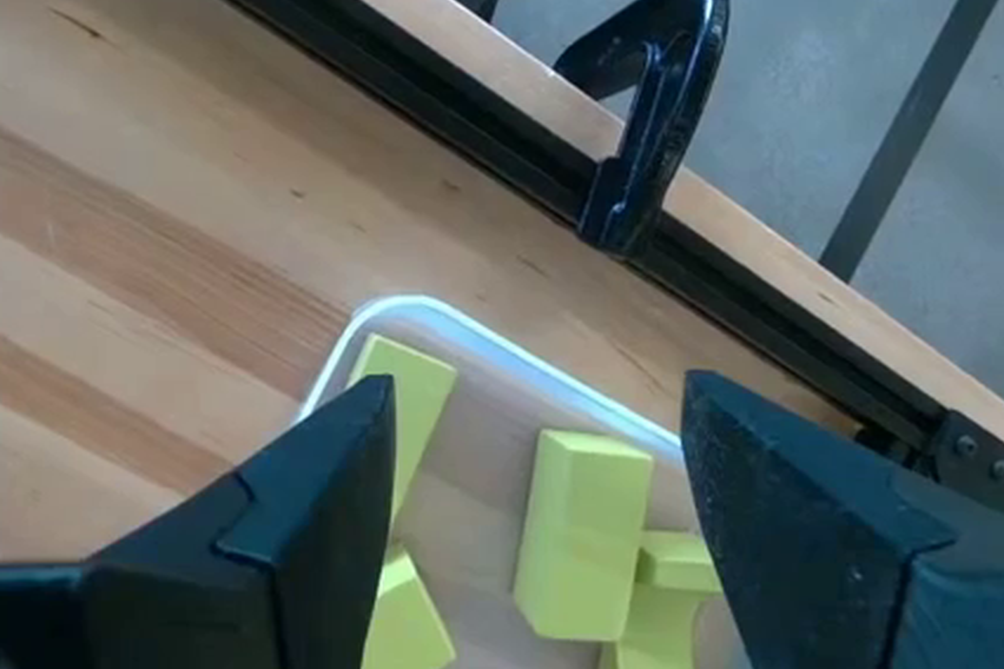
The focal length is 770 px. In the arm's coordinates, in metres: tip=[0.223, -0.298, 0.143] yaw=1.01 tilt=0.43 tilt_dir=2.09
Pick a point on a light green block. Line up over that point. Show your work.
Light green block: pixel (592, 472)
Where the gripper would land: (407, 336)
Error right in the picture ≈ 0.057 m
Error up in the picture ≈ -0.044 m
Picture right, in the arm's axes = (cos(yaw), sin(yaw)) = (cos(1.01), sin(1.01)) = (0.532, 0.847)
Picture up, in the arm's axes = (-sin(yaw), cos(yaw)) = (-0.847, 0.532)
Move = error right × picture right + error up × picture up = 0.057 × (0.532, 0.847) + (-0.044) × (-0.847, 0.532) = (0.068, 0.025) m
Goal = tip + move = (0.223, -0.298) + (0.068, 0.025) = (0.291, -0.273) m
Length of the move = √(0.068² + 0.025²) = 0.072 m
Lined up already (within 0.02 m)? 0.072 ≥ 0.02, so no
